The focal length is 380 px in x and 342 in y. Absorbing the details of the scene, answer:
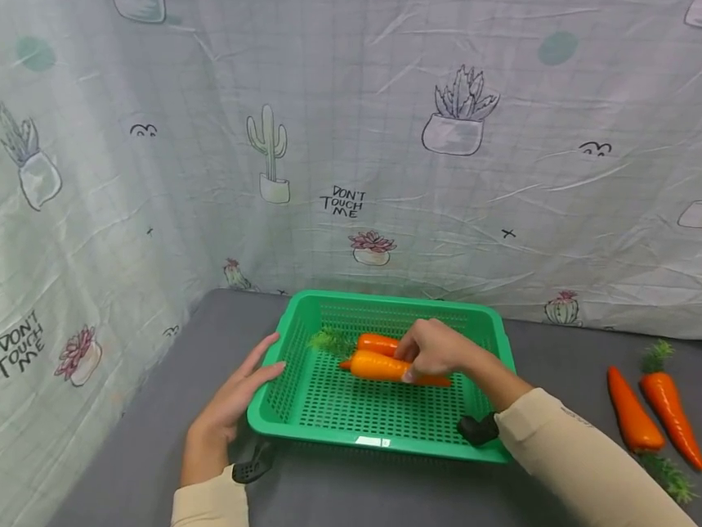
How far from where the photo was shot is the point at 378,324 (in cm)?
67.0

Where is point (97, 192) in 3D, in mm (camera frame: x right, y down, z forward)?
(-339, -105, 522)

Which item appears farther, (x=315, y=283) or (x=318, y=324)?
(x=315, y=283)

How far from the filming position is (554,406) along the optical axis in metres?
0.395

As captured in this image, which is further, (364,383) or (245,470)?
(364,383)

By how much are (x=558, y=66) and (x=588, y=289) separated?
41.2 cm

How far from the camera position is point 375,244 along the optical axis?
2.168 feet

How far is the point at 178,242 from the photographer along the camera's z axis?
2.252ft

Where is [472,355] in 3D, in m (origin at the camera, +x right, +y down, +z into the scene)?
(0.148, 0.123, 0.466)

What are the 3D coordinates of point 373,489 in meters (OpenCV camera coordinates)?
(0.031, 0.333, 0.522)

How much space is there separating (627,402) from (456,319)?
0.280m

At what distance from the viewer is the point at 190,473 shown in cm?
44.6

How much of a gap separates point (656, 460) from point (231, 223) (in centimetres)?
75.1

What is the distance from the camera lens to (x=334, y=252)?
0.692 m

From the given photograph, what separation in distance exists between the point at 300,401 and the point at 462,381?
265mm

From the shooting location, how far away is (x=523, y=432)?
392mm

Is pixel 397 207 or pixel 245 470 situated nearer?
pixel 245 470

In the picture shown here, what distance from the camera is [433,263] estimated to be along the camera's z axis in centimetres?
67.1

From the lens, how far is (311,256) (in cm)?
70.5

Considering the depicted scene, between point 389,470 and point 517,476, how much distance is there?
17.2cm

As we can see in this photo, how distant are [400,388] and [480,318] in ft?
0.588

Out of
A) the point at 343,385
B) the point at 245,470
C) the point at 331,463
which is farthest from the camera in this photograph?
the point at 343,385

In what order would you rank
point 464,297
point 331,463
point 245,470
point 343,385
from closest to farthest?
point 245,470
point 331,463
point 343,385
point 464,297
